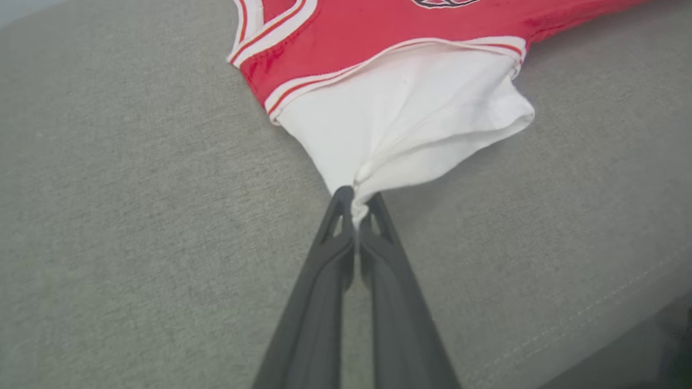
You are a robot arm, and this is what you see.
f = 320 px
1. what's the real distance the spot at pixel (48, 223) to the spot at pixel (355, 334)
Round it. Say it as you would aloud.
Twenty centimetres.
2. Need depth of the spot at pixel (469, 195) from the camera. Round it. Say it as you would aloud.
Eighteen centimetres.
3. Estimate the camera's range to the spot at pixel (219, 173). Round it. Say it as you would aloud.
Twenty centimetres.
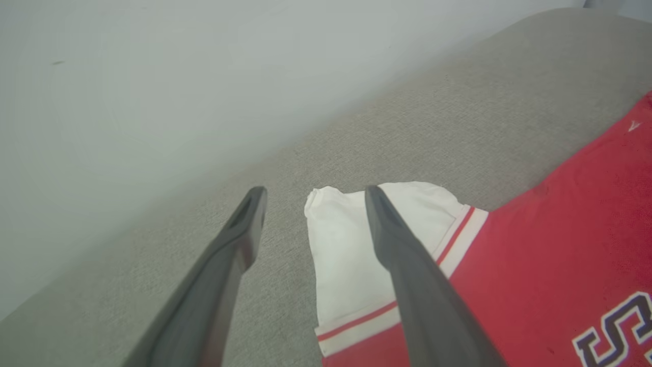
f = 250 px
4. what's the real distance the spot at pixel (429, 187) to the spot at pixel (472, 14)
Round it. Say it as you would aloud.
Fifty-five centimetres.
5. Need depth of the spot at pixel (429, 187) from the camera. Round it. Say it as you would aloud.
Twenty-four centimetres.
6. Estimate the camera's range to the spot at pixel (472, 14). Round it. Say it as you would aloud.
Fifty-five centimetres.
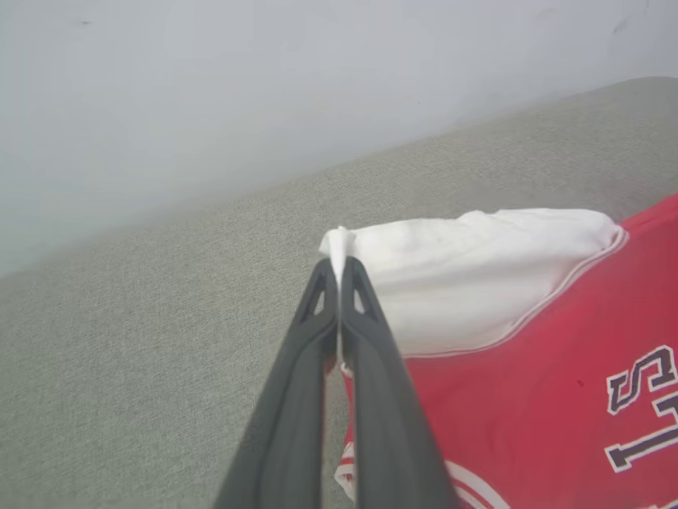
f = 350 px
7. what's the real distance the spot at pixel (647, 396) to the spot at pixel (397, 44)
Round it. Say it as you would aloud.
Forty-nine centimetres.
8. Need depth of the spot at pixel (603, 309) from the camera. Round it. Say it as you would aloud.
Twenty-five centimetres.
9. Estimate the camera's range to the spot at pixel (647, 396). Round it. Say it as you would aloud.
Twenty-one centimetres.
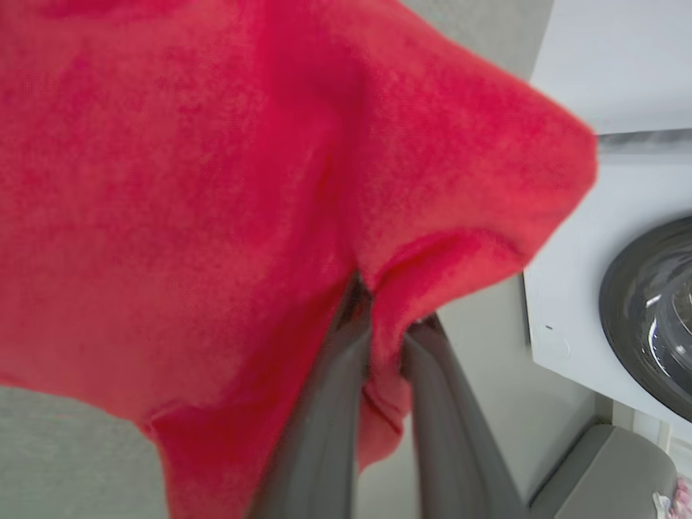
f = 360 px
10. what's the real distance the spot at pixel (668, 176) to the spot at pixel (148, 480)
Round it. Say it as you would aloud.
Sixty-four centimetres.
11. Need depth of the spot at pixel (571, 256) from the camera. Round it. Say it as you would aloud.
Fifty-eight centimetres.
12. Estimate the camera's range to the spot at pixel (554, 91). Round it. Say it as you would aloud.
Sixty-six centimetres.
